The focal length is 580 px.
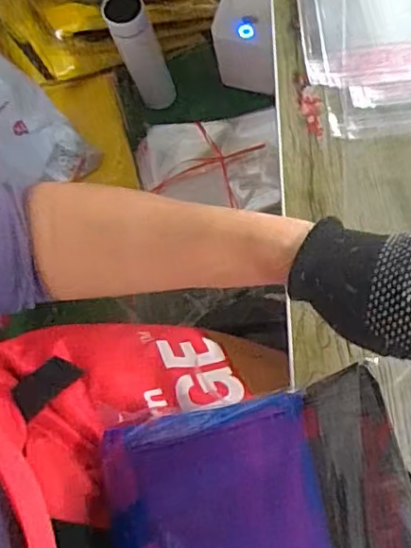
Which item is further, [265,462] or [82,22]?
[82,22]

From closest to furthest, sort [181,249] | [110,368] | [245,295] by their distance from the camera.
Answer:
1. [181,249]
2. [110,368]
3. [245,295]

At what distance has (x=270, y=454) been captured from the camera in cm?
36.1

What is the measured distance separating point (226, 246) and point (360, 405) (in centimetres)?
12.2

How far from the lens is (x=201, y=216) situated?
12.97 inches

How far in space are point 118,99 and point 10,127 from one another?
226mm

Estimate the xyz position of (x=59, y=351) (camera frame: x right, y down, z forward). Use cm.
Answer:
(-12.4, 6.6, 52.6)

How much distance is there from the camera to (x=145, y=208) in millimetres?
346

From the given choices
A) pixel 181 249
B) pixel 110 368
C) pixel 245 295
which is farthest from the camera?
pixel 245 295

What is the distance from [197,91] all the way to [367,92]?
0.588 meters

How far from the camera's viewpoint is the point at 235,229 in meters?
0.321

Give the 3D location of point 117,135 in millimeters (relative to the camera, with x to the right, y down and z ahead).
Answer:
(-149, -242, 1025)

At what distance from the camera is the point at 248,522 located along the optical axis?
0.367 metres

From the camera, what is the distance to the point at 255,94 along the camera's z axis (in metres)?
1.033

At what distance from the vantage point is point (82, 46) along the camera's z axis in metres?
0.956

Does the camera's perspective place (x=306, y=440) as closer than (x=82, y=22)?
Yes

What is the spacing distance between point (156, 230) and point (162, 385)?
0.654ft

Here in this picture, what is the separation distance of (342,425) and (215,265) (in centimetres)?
12.0

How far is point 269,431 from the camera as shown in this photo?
1.187ft

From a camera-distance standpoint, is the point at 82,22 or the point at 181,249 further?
the point at 82,22

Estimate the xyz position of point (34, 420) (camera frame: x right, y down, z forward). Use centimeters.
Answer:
(-12.4, 10.8, 45.3)

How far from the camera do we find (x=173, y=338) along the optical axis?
0.548 m

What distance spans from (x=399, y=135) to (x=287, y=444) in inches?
11.30
